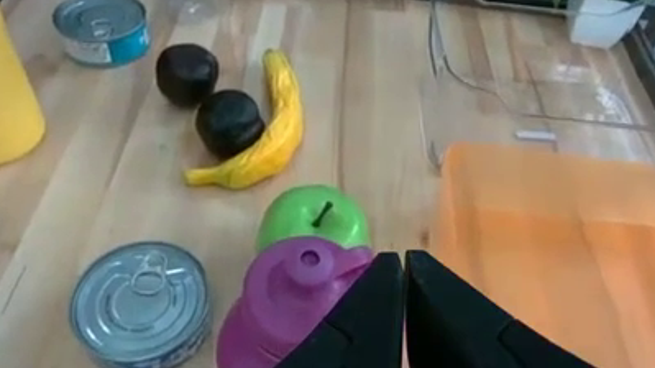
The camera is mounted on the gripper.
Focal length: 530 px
farthest of the spot at column 316, row 363 and the spot at column 412, row 147: spot at column 412, row 147
range to the spot at column 174, row 314 (centimeters): 35
far object the spot at column 164, row 99 vs the spot at column 174, row 319: spot at column 164, row 99
depth to the spot at column 557, row 78 (centimeters): 59
